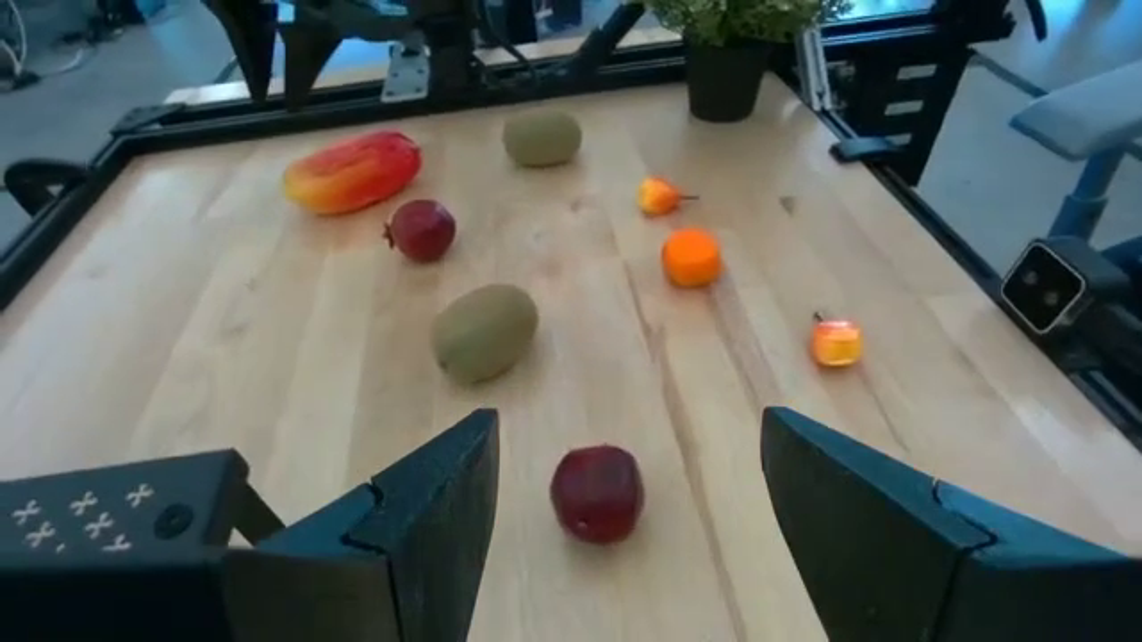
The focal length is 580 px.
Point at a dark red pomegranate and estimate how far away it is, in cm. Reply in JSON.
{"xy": [422, 225], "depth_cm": 43.4}
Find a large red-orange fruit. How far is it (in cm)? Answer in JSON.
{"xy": [350, 175], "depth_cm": 49.3}
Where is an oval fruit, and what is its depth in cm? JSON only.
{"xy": [486, 323], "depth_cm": 34.3}
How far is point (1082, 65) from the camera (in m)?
2.35
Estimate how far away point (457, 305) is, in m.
0.35
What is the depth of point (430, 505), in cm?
7.0
